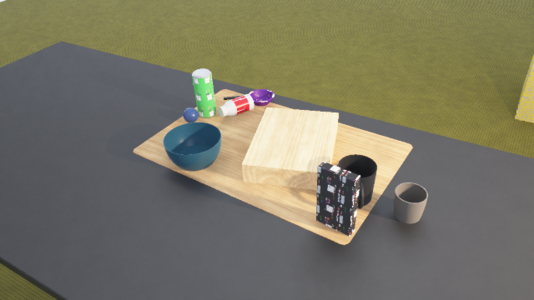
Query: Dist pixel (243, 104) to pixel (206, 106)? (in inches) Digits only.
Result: 4.1
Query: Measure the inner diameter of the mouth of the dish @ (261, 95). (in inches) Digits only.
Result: 2.7
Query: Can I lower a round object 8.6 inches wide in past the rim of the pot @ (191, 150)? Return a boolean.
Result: False
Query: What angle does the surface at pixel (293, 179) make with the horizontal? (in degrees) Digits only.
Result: 90
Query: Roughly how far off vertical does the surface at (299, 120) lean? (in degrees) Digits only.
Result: 90
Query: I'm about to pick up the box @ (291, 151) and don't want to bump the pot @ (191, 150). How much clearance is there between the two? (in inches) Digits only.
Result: 2.9
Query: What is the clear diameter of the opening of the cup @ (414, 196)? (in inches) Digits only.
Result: 2.3
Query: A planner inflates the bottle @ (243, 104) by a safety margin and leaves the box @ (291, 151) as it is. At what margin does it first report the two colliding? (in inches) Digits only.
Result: 3.0
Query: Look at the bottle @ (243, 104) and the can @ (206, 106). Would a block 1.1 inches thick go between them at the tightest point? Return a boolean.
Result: False
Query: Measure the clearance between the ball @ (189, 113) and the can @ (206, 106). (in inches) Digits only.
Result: 0.3
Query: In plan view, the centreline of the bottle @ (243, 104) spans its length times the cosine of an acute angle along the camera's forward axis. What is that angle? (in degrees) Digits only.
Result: 59
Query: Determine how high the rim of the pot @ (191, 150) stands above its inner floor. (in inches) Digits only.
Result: 2.3
